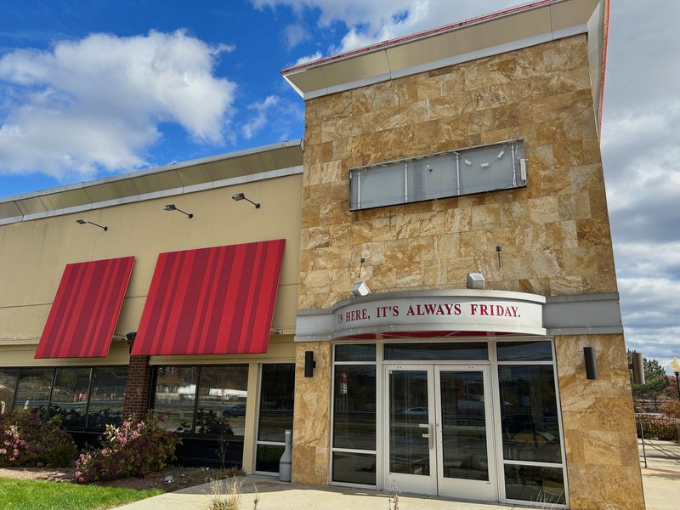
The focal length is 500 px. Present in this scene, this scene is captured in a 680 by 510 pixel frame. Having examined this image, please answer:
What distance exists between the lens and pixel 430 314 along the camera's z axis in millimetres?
9242

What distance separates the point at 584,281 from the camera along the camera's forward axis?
9.51m

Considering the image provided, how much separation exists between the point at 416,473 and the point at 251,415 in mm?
4551

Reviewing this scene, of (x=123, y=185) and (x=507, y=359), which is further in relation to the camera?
(x=123, y=185)

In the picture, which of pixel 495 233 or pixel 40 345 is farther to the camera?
pixel 40 345

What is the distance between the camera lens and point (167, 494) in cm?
1008

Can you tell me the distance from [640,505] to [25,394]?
679 inches

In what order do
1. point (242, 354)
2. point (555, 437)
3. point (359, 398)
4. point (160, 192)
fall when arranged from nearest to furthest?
point (555, 437), point (359, 398), point (242, 354), point (160, 192)

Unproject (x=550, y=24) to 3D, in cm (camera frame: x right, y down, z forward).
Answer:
(456, -500, 1074)

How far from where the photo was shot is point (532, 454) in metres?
9.25

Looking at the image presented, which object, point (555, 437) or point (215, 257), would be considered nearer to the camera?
point (555, 437)

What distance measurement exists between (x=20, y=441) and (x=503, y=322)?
1275 centimetres

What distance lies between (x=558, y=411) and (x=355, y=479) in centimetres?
437

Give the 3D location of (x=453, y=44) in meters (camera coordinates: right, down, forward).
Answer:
(2.64, -4.89, 11.52)

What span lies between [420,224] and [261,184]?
5.14m

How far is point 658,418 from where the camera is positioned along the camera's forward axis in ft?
80.6

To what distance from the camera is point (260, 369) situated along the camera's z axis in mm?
12891

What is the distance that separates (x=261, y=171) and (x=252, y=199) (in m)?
0.83

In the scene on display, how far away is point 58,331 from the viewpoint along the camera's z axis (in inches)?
589

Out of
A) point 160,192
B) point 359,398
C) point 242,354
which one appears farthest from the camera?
point 160,192

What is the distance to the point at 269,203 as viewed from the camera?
13727 mm

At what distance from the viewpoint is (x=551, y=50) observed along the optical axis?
1077cm

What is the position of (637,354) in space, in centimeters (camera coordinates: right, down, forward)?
(560, 186, 931)
